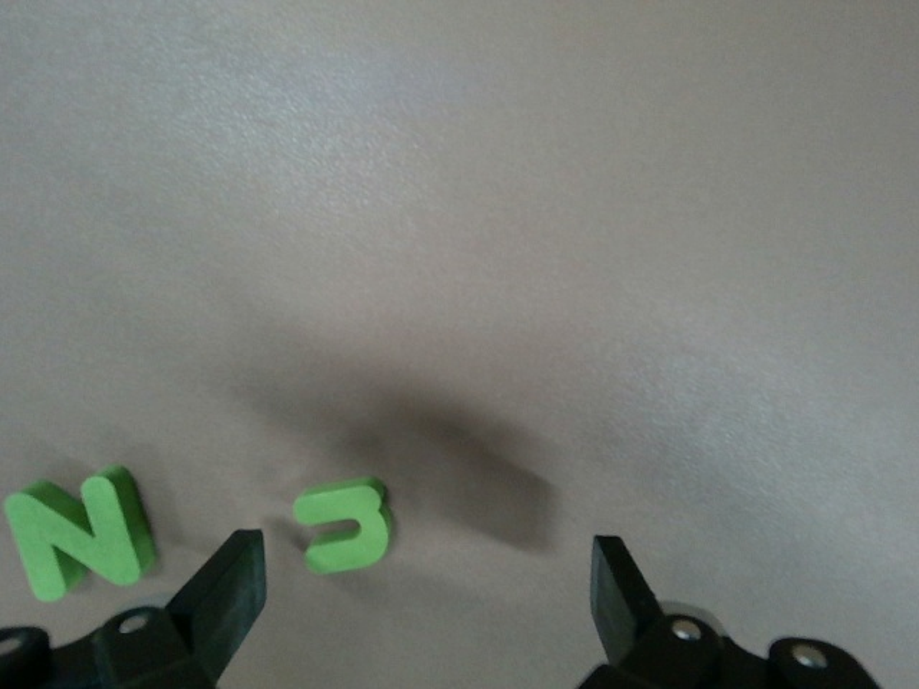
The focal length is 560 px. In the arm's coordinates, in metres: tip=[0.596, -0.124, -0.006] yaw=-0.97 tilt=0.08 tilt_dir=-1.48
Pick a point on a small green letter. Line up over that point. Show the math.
Small green letter: at (339, 551)
Where the gripper would land: (429, 560)
Error right in the picture ≈ -0.025 m
Error up in the picture ≈ 0.008 m
Picture right, in the arm's axes = (cos(yaw), sin(yaw)) = (cos(-0.97), sin(-0.97)) = (0.565, -0.825)
Picture up, in the arm's axes = (-sin(yaw), cos(yaw)) = (0.825, 0.565)
Move = error right * picture right + error up * picture up = -0.025 * (0.565, -0.825) + 0.008 * (0.825, 0.565) = (-0.008, 0.025) m
Target = tip + move = (0.596, -0.124) + (-0.008, 0.025) = (0.588, -0.099) m
Length of the move = sqrt((-0.008)^2 + 0.025^2) = 0.026 m
Lined up already (within 0.02 m)? 0.026 >= 0.02, so no
